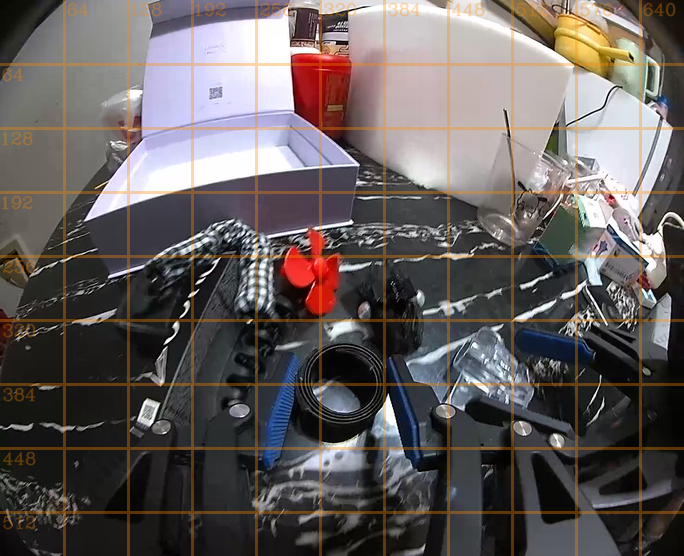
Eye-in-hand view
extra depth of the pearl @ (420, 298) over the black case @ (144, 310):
2 inches
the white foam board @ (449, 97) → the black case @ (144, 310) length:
14 inches
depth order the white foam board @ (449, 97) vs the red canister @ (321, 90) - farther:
the red canister
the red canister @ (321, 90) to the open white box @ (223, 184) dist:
11 inches
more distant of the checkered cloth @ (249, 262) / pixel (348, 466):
the checkered cloth @ (249, 262)
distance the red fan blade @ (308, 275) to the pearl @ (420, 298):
3 inches
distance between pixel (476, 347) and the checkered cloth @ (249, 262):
6 inches
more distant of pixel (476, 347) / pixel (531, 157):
pixel (531, 157)
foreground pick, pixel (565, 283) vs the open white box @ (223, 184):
the open white box @ (223, 184)
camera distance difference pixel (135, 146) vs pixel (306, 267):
4 inches
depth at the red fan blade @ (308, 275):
6 inches
